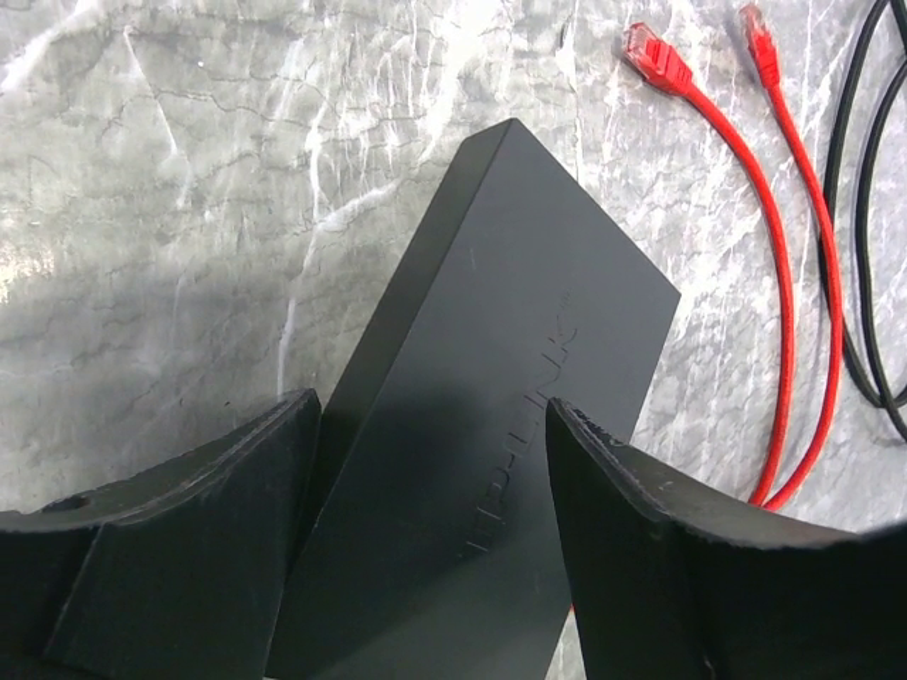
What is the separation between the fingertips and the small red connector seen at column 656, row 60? 183 mm
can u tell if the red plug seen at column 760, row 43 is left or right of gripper right
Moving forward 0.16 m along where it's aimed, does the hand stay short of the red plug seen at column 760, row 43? yes
